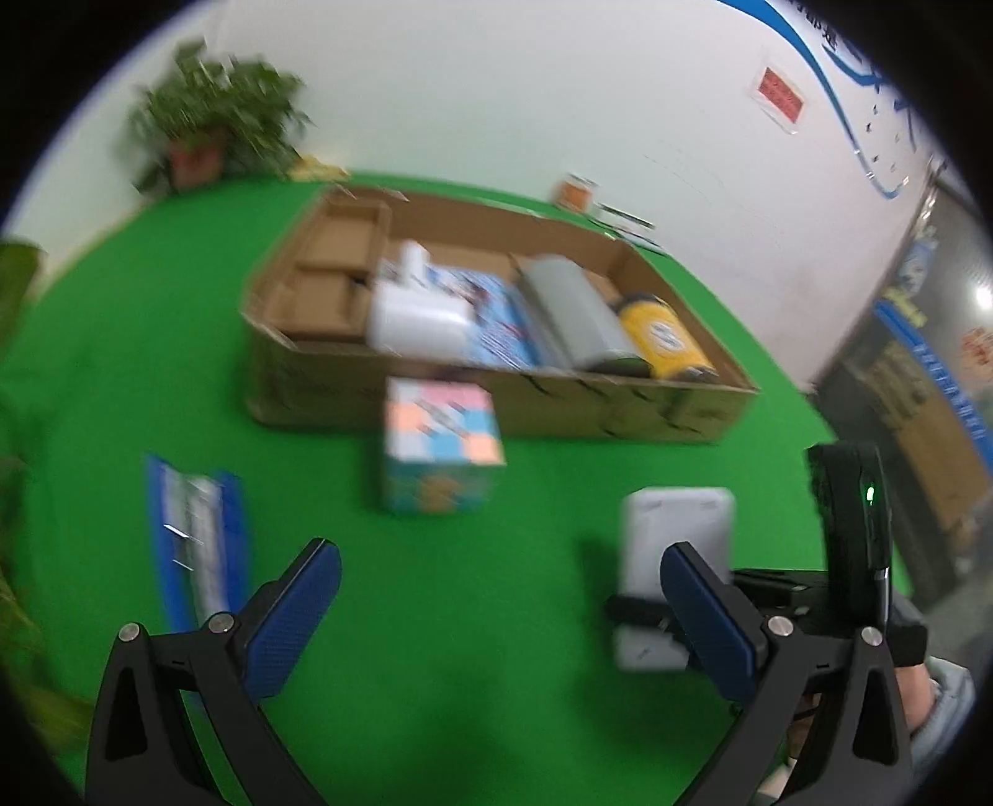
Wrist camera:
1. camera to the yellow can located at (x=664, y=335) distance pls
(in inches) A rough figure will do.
About 12 in.
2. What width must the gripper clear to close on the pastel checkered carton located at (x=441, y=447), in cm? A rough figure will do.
About 6 cm.
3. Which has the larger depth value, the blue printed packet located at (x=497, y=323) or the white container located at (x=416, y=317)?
The blue printed packet.
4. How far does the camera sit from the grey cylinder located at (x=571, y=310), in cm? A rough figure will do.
About 29 cm.
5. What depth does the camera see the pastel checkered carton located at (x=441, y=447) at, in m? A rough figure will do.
About 0.20 m.
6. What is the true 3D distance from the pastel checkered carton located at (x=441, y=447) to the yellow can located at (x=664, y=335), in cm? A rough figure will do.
About 22 cm.
